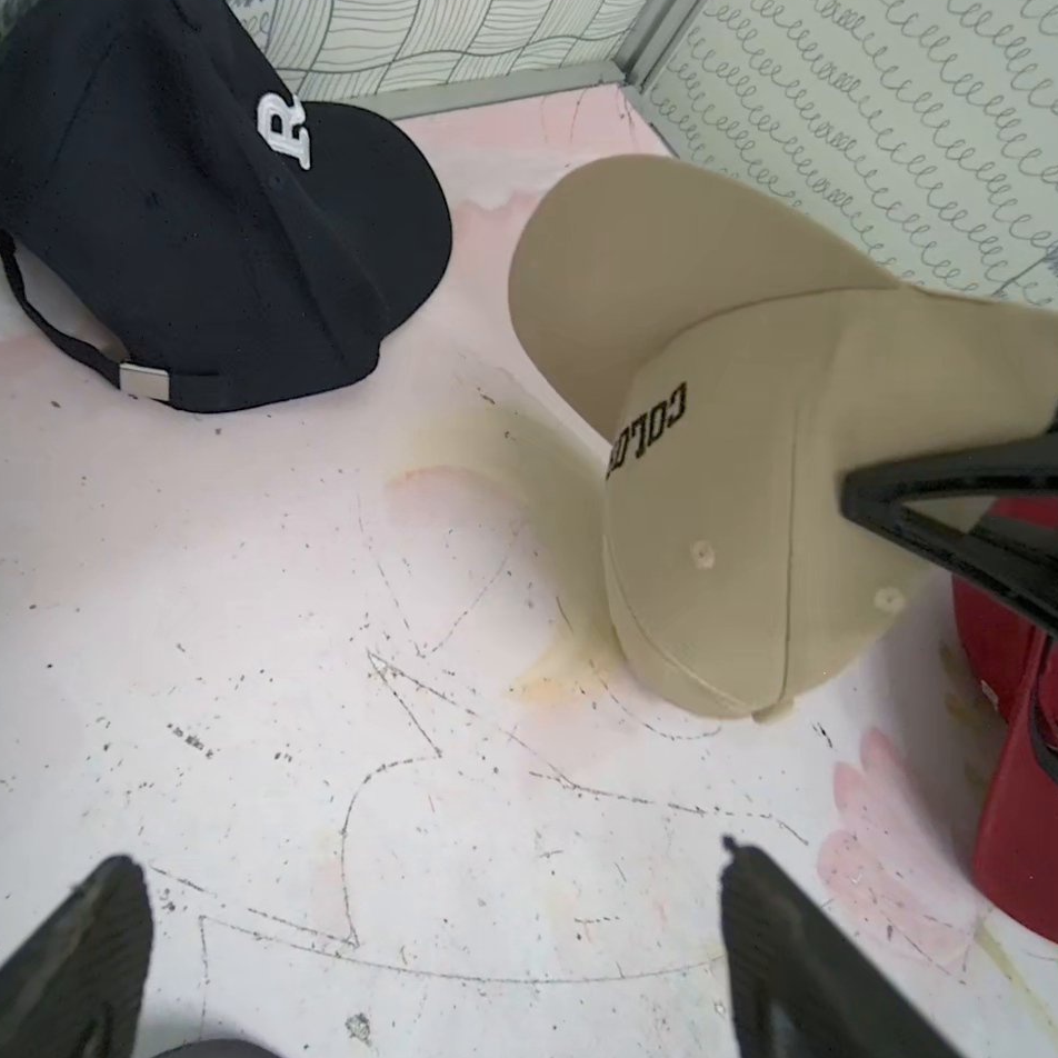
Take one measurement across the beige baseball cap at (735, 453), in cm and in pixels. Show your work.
Actual span ≈ 17.2 cm
Edge pixels: (642, 683), (827, 229)
Span in the image = sqrt((827 - 642)^2 + (683 - 229)^2) = 490 px
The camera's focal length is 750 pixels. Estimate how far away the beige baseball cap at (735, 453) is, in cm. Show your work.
Distance = focal length * actual span / span in the image = 750 * 17.2 / 490 = 26.3 cm
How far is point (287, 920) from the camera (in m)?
0.265
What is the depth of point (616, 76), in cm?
67.5
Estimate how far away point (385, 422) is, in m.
0.379
